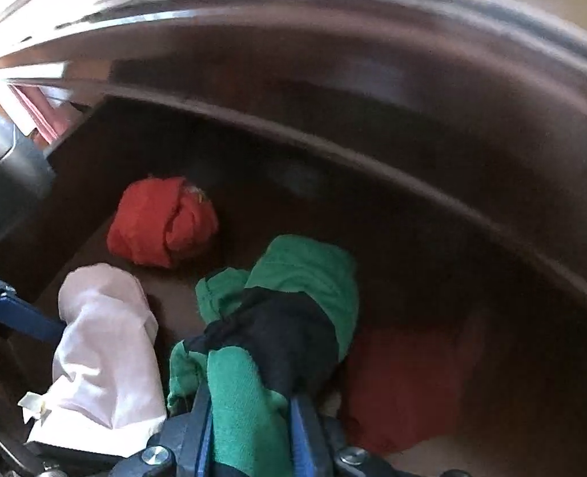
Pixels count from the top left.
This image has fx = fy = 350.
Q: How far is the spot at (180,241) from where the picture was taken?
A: Roughly 22.3 centimetres
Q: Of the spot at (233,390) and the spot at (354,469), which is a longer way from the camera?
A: The spot at (233,390)
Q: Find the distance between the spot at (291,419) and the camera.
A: Roughly 9.3 centimetres
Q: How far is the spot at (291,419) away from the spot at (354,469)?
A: Roughly 2.8 centimetres
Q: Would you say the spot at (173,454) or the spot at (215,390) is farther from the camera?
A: The spot at (215,390)
